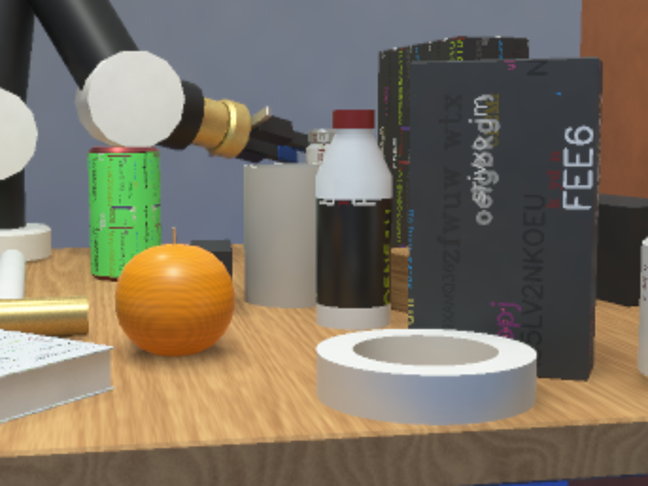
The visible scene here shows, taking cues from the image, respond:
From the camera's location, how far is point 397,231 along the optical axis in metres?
0.936

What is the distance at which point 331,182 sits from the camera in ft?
2.357

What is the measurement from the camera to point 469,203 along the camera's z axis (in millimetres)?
591

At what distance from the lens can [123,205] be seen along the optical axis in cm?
93.4

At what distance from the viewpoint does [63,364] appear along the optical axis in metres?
0.525
